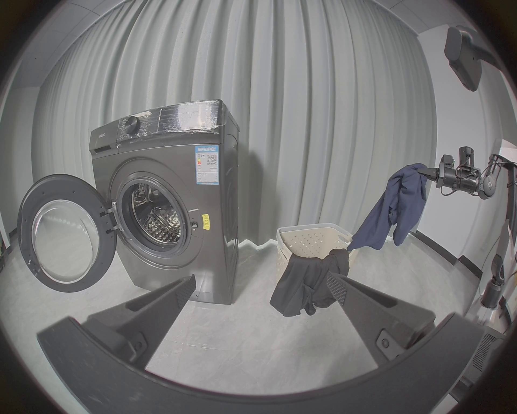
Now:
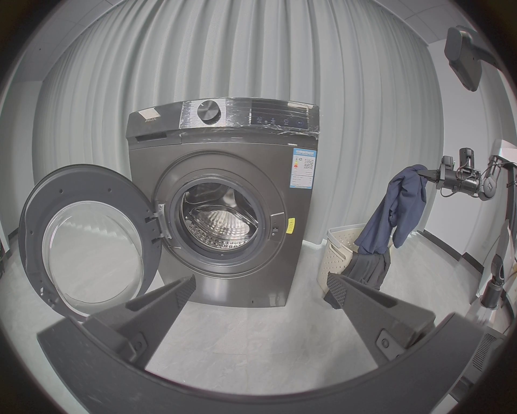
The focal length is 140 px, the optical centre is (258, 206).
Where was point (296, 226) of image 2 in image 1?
[211, 222]
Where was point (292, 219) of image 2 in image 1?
[206, 215]
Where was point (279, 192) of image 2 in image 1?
[189, 190]
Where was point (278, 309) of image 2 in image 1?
[224, 306]
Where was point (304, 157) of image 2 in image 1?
[206, 153]
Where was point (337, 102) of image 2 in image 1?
[300, 94]
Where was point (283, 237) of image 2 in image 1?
[203, 232]
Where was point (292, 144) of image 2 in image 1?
[193, 143]
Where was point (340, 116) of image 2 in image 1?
[303, 108]
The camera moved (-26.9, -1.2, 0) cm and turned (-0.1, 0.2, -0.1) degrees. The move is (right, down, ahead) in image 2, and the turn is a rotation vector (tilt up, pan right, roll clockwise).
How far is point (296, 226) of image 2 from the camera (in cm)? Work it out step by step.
In image 1: (211, 222)
Lens distortion: small
With the camera's turn undone = (211, 222) rotated by (0.1, -0.2, 0.1) degrees = (210, 222)
Disparity in x = 210 - 296 = -86 px
Pixels from centre = 210 - 258 = -48 px
Depth = (focal length * move right - pixels from centre * move ahead) / disparity = (140 * (-26.9) - (-48) * 0) / (-86) = (-3766 - 0) / (-86) = -3766 / (-86) = 43.8 cm
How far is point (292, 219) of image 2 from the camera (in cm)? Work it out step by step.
In image 1: (206, 215)
Lens distortion: small
With the camera's turn undone = (206, 215) rotated by (0.1, -0.2, 0.1) degrees = (205, 215)
Disparity in x = 205 - 292 = -87 px
Pixels from centre = 205 - 258 = -53 px
Depth = (focal length * move right - pixels from centre * move ahead) / disparity = (140 * (-26.9) - (-53) * 0) / (-87) = (-3766 - 0) / (-87) = -3766 / (-87) = 43.3 cm
